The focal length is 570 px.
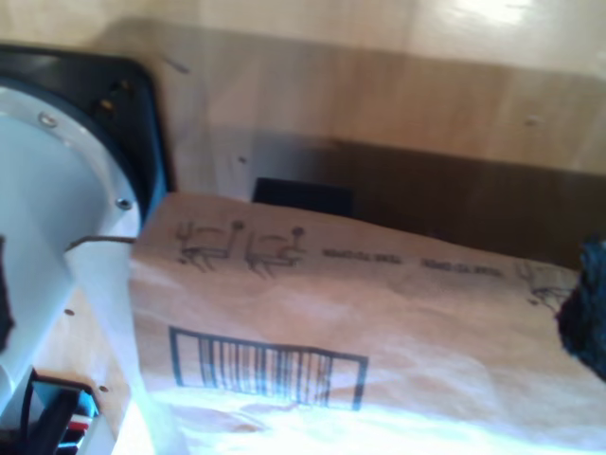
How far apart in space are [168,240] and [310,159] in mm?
102

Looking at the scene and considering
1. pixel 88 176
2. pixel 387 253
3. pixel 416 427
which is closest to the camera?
pixel 387 253

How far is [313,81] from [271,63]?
2.0cm

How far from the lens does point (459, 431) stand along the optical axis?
9.05 inches

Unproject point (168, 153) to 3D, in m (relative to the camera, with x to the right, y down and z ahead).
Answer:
(-0.067, -0.039, 0.292)

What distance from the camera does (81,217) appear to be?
0.28m

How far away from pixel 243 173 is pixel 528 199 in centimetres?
13.9

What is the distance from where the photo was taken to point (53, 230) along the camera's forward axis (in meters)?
0.27

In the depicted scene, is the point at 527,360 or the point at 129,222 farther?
the point at 129,222

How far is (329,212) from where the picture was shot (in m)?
0.25

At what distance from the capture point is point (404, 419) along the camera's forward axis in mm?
229

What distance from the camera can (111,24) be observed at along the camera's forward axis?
249mm

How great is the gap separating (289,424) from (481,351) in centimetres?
10.0

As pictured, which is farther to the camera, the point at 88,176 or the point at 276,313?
the point at 88,176

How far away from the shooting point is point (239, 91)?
0.26 meters

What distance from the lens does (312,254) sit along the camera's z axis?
19.8 centimetres

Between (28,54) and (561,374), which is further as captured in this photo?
(28,54)

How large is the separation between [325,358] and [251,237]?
0.171 ft

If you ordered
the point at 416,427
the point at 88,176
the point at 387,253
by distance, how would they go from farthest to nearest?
1. the point at 88,176
2. the point at 416,427
3. the point at 387,253

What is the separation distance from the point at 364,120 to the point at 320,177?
1.57 inches

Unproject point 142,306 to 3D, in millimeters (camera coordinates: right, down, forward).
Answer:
(-57, 27, 207)

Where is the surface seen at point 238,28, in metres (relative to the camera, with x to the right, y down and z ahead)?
(-0.026, -0.084, 0.241)

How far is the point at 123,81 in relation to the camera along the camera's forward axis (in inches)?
10.30
